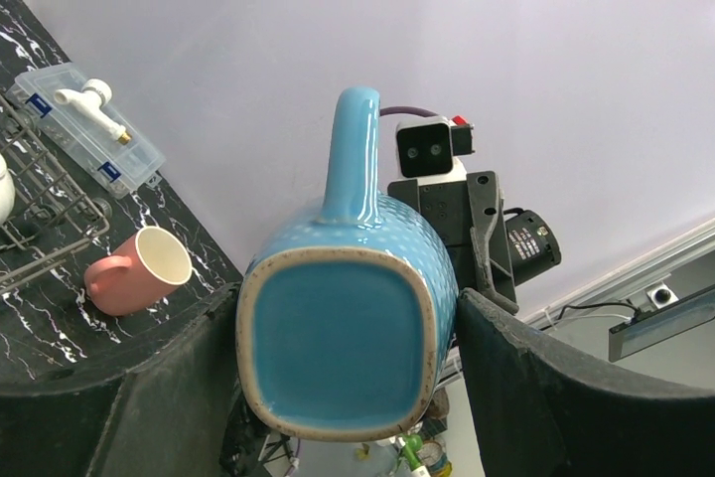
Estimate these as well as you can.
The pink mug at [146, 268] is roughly 75 mm across.
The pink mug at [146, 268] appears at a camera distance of 481 mm.
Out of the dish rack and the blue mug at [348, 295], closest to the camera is the blue mug.
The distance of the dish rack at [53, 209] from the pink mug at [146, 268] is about 135 mm.
